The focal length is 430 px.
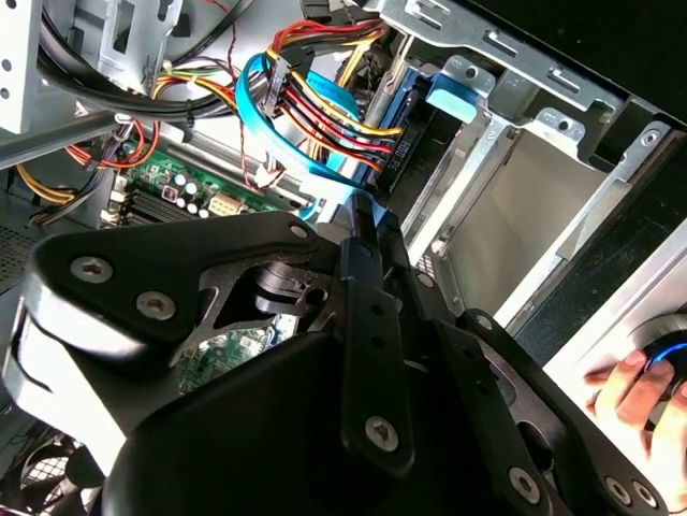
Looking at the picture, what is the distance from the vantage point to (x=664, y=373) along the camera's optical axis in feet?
1.077

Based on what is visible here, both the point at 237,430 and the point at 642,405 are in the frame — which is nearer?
the point at 237,430

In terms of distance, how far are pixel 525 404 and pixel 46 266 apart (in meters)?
0.103

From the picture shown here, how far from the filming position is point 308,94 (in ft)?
0.485

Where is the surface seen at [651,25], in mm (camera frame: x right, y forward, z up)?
(84, 115, 63)

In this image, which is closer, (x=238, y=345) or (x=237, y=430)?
(x=237, y=430)

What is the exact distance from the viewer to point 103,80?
0.707 feet

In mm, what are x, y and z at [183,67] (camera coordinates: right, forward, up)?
(-108, 287, 128)

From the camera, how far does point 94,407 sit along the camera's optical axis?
0.065 metres

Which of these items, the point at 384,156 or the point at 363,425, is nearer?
the point at 363,425

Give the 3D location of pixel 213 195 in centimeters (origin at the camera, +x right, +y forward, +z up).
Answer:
(-9.7, 31.9, 4.6)

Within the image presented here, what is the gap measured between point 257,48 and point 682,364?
0.395 metres

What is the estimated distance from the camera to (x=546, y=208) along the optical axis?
0.683 feet

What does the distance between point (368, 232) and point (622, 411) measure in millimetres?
338

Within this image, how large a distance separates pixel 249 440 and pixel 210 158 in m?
0.287

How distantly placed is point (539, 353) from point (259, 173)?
22.5cm

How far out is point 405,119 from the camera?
15.0 cm

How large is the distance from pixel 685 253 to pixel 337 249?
338mm

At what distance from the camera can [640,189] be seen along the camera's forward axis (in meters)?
0.136

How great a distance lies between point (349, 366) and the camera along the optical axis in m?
0.075

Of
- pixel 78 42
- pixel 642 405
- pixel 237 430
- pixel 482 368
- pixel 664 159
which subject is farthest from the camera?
pixel 642 405

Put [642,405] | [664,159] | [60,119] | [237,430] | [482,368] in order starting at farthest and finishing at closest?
1. [642,405]
2. [60,119]
3. [664,159]
4. [482,368]
5. [237,430]

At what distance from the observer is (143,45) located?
23.6cm
